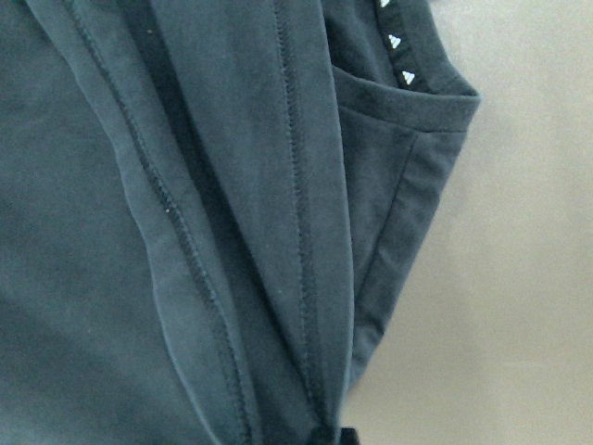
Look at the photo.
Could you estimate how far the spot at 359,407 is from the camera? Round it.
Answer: Close to 19 cm.
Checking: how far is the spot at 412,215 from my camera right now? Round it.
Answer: Depth: 19 cm.
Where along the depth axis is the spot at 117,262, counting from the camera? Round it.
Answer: It's roughly 20 cm from the lens.
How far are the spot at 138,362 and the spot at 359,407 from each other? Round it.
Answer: Approximately 10 cm.
